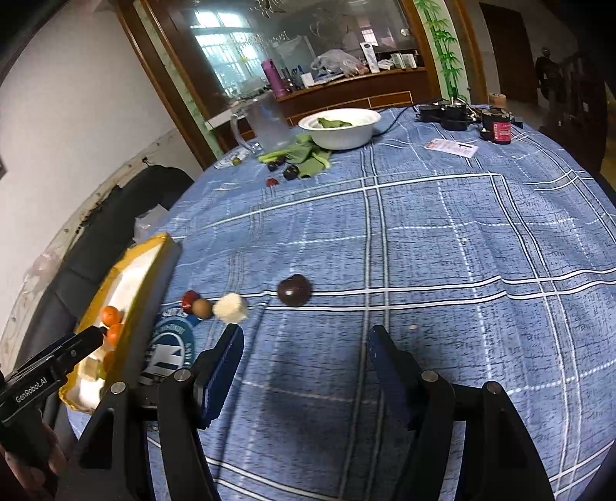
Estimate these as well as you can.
Q: Which sits further from the lens, point (284, 247) or point (352, 103)?
A) point (352, 103)
B) point (284, 247)
A: A)
Q: Which one is closer to the lens, point (447, 297) or point (371, 149), in this image?
A) point (371, 149)
B) point (447, 297)
A: B)
Q: Report the depth value at point (191, 260).
A) 0.690 m
B) 0.071 m
C) 0.151 m
D) 0.323 m
A: D)
